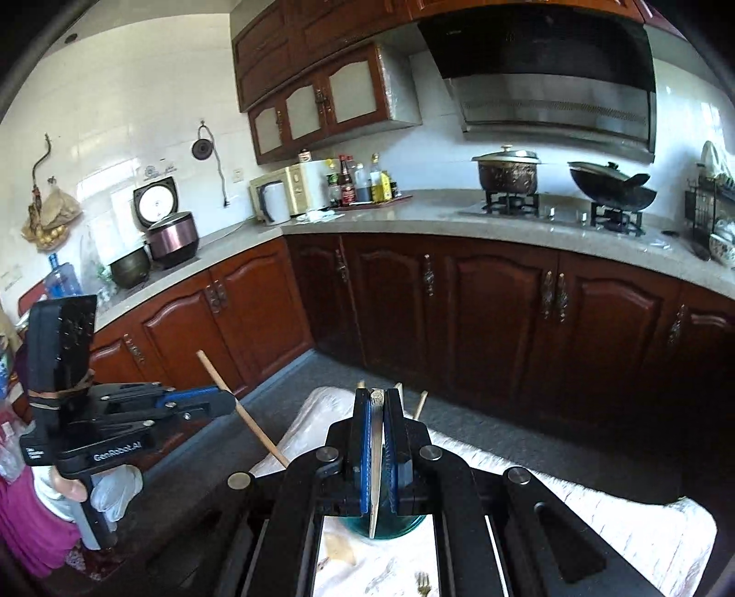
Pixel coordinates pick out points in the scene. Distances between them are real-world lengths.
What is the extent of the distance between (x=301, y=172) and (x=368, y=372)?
43.01 inches

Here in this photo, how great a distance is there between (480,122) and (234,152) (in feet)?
4.695

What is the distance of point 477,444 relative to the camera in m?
0.987

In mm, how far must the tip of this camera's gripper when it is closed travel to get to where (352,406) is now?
406

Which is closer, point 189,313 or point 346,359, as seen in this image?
point 189,313

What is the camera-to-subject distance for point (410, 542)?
12.62 inches

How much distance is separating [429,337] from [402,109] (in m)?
1.003

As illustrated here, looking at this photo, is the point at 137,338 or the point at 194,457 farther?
the point at 194,457

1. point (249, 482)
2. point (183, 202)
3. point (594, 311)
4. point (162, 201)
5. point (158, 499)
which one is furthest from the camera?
point (183, 202)

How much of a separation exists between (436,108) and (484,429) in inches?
57.52

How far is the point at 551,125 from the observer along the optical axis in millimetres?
731

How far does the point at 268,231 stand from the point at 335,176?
16.97 inches

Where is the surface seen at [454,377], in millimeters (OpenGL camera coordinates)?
(335, -200, -1086)

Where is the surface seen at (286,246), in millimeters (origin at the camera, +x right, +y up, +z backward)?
(-411, 395, -1315)

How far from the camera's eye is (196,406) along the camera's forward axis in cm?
16.1

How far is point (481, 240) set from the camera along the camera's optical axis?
2.441 feet

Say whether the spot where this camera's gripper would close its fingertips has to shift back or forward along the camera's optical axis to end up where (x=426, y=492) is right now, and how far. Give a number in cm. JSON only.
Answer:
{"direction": "back", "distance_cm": 6.1}

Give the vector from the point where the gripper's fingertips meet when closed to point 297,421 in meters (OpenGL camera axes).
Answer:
(-0.151, -0.158, -0.420)

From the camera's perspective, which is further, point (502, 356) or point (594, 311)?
point (502, 356)

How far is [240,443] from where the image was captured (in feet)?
3.739

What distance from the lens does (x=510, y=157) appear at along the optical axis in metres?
0.681

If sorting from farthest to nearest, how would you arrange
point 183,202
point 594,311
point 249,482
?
point 183,202 > point 594,311 > point 249,482

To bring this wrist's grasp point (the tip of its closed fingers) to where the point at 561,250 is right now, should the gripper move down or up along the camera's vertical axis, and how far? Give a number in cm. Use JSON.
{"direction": "up", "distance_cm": 23.9}

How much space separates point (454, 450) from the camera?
1.283 ft

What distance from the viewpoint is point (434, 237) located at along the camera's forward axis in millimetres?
833

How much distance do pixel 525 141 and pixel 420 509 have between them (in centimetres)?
133.2

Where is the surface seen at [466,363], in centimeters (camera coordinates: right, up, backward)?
(35.9, -13.7, -101.0)
